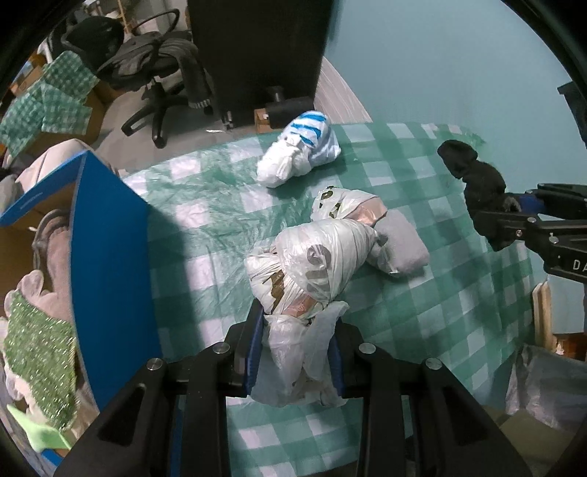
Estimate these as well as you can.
Question: What is the distance between the camera and the point at x=186, y=195? In inches, please.
Answer: 8.3

Question: How far from the camera would you say the point at x=416, y=283 is? In inches, please.
Answer: 8.1

Question: please estimate depth for the point at x=170, y=102
In inches, please.
Answer: 37.0

Question: How far is the point at x=335, y=402 from me, looking through this camera? In inches, please.
Answer: 4.4

Question: How far from the point at x=240, y=111 is the point at x=230, y=69? In inches, please.
Answer: 11.1

Question: Compute the depth of the point at x=240, y=111 in camera coordinates. In inches, please.
Answer: 36.9

